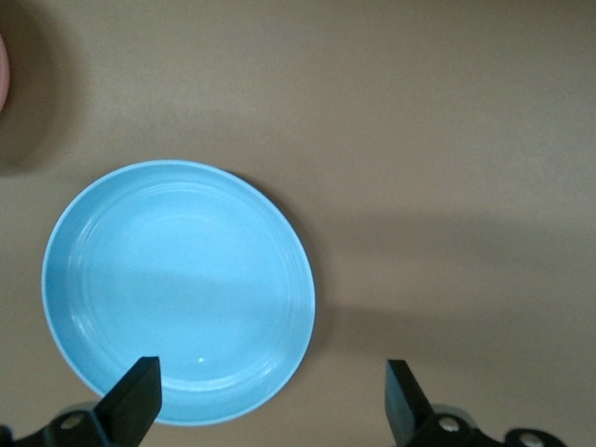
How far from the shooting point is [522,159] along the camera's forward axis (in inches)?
10.44

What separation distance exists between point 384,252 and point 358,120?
9.7 centimetres

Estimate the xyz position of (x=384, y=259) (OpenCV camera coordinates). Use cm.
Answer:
(6.4, 2.7, 28.1)

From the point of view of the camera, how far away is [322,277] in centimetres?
28.7

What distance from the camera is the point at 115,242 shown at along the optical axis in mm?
287

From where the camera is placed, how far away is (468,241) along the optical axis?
276 millimetres

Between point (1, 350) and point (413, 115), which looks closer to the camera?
point (413, 115)

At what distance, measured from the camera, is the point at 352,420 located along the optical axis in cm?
30.2

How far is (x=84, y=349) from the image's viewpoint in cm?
29.1

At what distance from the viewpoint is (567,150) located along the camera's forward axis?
0.26 metres

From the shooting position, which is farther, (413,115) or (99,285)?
(99,285)

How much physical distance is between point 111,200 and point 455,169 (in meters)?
0.25

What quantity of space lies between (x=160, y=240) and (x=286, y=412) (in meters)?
0.17

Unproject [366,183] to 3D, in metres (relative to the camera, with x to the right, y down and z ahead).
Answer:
(0.049, -0.029, 0.274)

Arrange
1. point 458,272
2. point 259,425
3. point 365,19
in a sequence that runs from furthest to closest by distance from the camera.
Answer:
1. point 259,425
2. point 458,272
3. point 365,19

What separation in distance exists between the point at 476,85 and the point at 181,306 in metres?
0.27

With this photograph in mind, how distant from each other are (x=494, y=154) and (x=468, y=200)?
36 mm

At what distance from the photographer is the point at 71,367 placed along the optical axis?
285 mm

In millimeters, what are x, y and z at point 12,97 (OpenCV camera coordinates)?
(-208, -92, 280)

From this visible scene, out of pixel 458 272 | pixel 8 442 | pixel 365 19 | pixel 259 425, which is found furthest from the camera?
pixel 259 425

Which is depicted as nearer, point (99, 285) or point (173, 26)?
point (173, 26)

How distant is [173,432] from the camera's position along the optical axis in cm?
31.4

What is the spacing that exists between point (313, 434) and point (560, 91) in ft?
1.03
